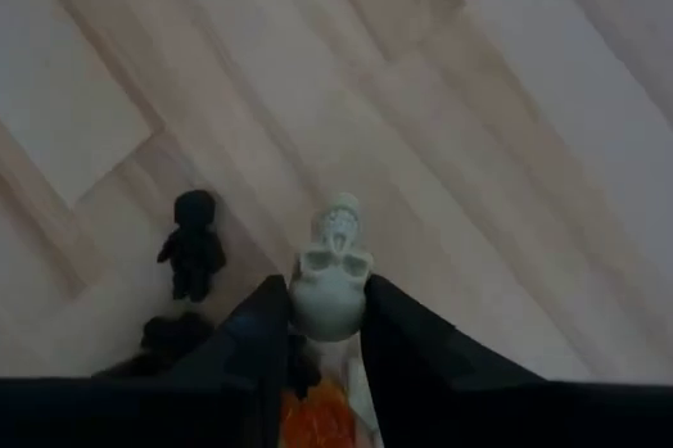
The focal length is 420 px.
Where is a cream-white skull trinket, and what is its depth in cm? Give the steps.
Location: (334, 266)
Edges: (298, 260), (369, 274)
Apparent size = sqrt((369 - 298)**2 + (274 - 260)**2) = 72 px
Actual size ~ 1.8 cm
Depth = focal length * actual size / apparent size = 420 * 1.8 / 72 = 10.5 cm
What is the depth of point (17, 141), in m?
0.146
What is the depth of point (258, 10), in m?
0.129
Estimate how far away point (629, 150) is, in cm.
11.9
